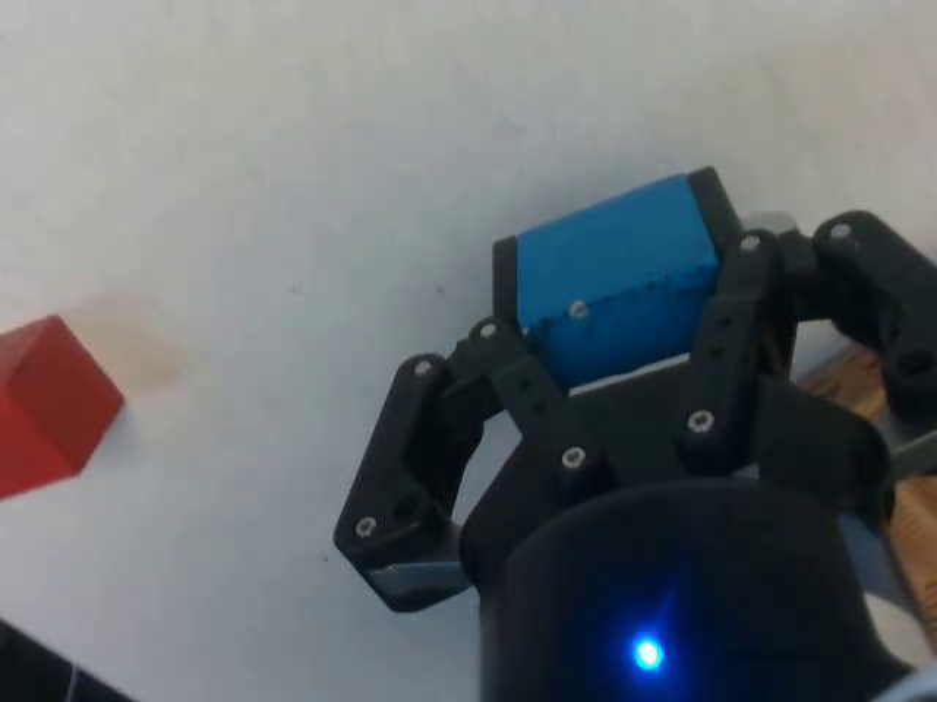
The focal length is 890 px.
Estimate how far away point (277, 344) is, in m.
0.371
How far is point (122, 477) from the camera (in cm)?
42.0
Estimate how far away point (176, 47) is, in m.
0.302
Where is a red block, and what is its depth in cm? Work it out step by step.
Pixel: (60, 402)
Edge pixels: (61, 321), (61, 477)
Size in the image = 477 - 321 = 156 px
Real size ≈ 6.5 cm
Depth = focal length · real size / size in the image = 890 · 6.5 / 156 = 37.1 cm
